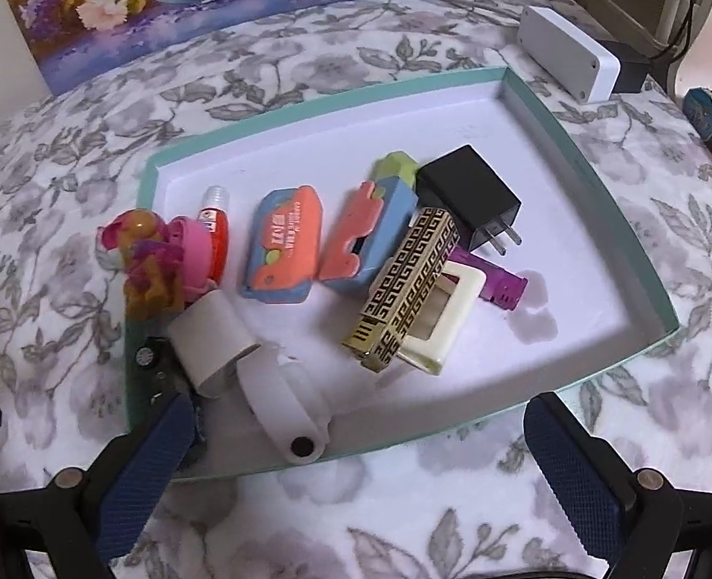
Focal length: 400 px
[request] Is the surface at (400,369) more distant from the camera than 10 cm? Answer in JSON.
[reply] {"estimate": true}
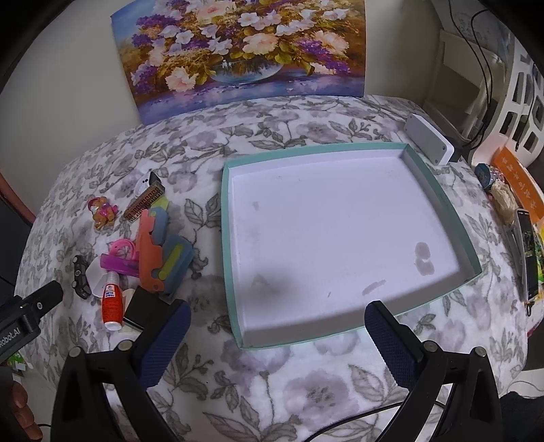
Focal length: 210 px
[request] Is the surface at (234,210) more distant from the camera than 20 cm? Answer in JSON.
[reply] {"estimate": true}
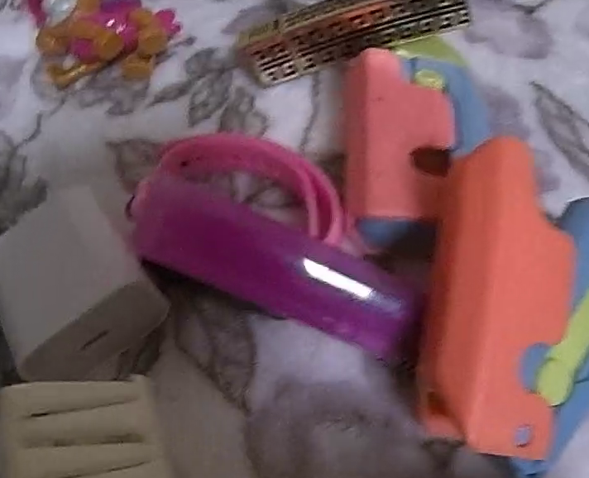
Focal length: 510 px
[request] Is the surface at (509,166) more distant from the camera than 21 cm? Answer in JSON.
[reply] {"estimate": false}
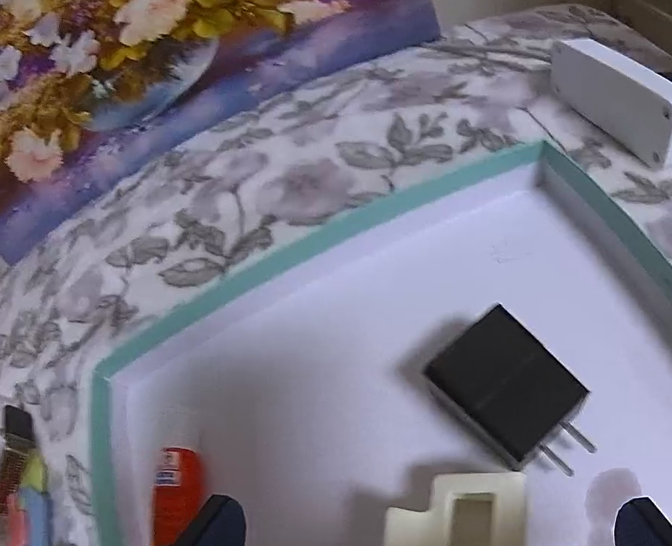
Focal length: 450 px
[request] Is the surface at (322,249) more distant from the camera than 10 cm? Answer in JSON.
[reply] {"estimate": true}
